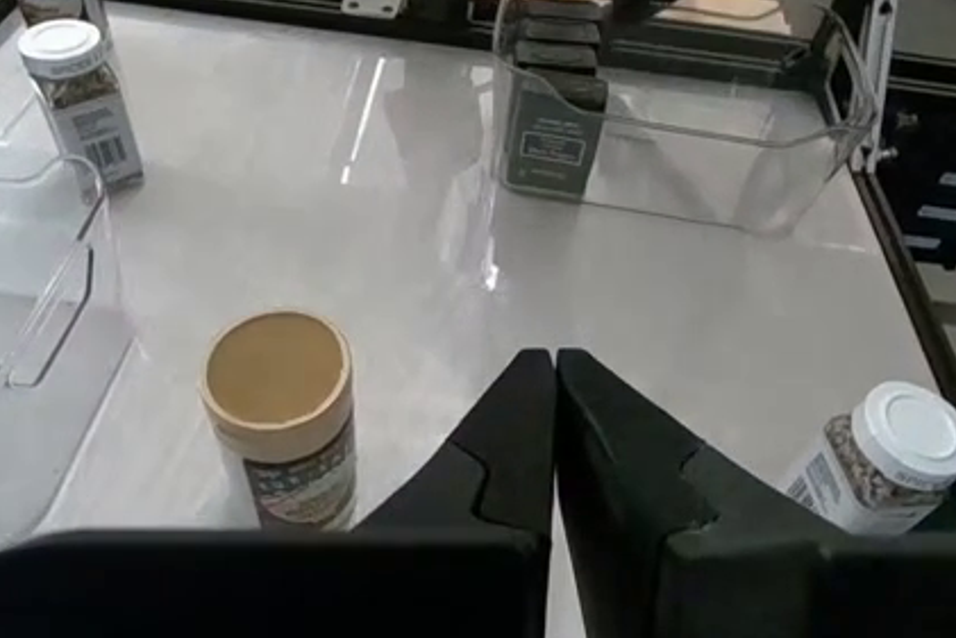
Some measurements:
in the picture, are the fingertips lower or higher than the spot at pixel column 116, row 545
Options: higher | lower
higher
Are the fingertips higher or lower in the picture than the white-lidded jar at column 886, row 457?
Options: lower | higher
higher
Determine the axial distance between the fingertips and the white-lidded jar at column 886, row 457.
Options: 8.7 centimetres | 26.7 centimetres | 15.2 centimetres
15.2 centimetres
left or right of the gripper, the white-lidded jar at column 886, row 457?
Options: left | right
right
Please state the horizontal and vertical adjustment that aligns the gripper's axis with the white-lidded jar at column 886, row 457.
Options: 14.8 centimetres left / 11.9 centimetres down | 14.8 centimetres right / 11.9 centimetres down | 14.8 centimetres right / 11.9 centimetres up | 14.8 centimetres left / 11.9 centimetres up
14.8 centimetres right / 11.9 centimetres down
